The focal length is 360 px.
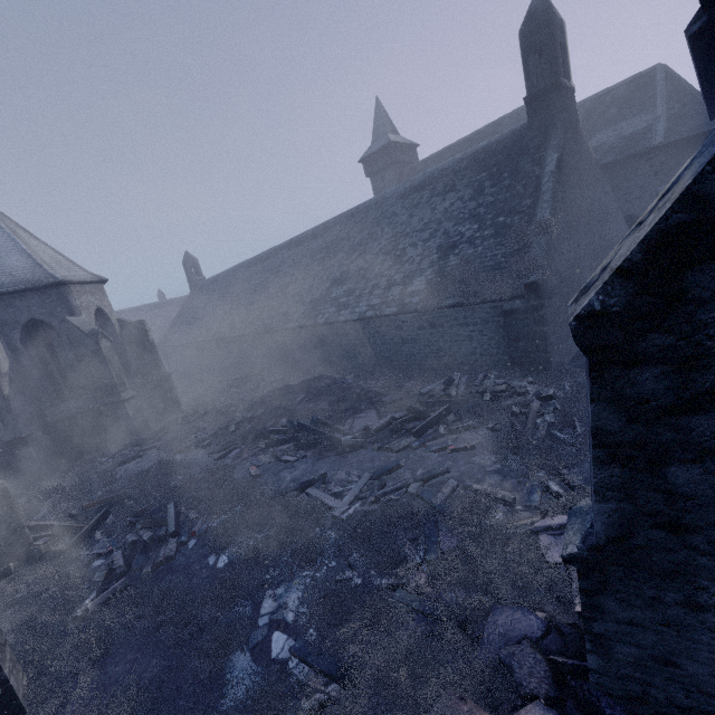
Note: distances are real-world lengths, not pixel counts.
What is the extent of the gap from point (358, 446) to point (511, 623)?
20.9ft

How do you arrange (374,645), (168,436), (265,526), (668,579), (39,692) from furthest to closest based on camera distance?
(168,436), (265,526), (39,692), (374,645), (668,579)

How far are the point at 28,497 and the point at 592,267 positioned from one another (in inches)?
930

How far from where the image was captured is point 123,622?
5.93 meters

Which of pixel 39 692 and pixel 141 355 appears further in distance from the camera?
pixel 141 355

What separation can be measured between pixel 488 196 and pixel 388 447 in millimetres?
11289

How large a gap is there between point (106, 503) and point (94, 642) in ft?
17.8

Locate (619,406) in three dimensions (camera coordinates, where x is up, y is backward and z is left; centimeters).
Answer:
(-32, -232, -170)

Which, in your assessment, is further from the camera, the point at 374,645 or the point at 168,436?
the point at 168,436

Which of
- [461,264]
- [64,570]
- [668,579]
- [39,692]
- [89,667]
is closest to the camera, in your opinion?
[668,579]

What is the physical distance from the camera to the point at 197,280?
44.9 metres

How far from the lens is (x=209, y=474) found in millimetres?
10508

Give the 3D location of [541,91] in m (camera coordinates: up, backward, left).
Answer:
(10.34, -13.87, -7.13)

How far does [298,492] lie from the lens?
26.9 feet

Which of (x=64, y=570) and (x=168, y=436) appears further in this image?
(x=168, y=436)

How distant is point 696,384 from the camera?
211cm

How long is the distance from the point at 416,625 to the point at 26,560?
952 cm

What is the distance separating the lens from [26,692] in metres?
4.97

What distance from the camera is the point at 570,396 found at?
9359mm

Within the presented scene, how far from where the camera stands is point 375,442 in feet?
33.5

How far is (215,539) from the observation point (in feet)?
24.1

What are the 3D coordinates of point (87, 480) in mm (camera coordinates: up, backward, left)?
(-4392, -12719, 9599)

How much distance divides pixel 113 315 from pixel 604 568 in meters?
20.6
